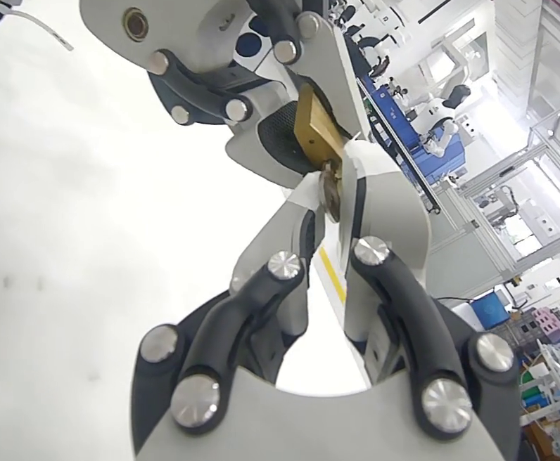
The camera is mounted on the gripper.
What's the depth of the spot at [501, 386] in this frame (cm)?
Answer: It's 6.4cm away.
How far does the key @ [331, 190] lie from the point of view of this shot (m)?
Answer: Around 0.119m.
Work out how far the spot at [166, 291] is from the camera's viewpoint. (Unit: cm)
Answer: Approximately 28.9cm.
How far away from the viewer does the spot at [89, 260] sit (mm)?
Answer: Estimated at 252mm.
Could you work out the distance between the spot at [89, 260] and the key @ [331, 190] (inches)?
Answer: Roughly 8.1in.
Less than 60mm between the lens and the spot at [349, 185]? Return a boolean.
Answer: false
